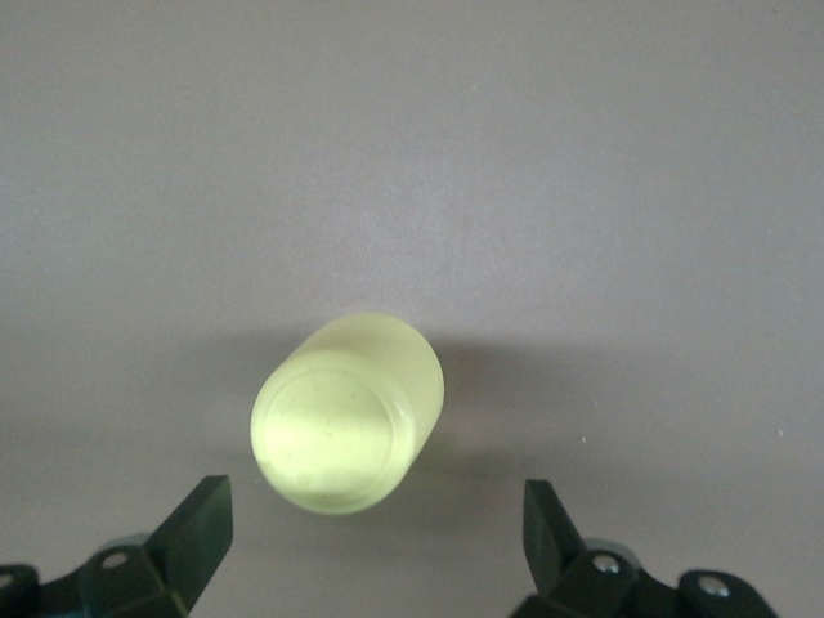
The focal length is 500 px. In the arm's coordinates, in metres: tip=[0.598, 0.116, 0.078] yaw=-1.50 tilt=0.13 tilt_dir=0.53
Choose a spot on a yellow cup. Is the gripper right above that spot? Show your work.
Yellow cup: at (344, 415)
Spot straight below the gripper: (382, 492)
Offset right in the image: about -0.011 m
Offset up in the image: about 0.026 m
Image right, in the arm's axes = (cos(yaw), sin(yaw)) = (cos(-1.50), sin(-1.50)) = (0.071, -0.997)
Image up, in the arm's axes = (-sin(yaw), cos(yaw)) = (0.997, 0.071)
Move = offset right * image right + offset up * image up = -0.011 * (0.071, -0.997) + 0.026 * (0.997, 0.071) = (0.025, 0.013) m
Target = tip + move = (0.598, 0.116) + (0.025, 0.013) = (0.623, 0.129) m
Distance to move = sqrt(0.025^2 + 0.013^2) = 0.028 m
Lined up (within 0.02 m)? 0.028 >= 0.02, so no
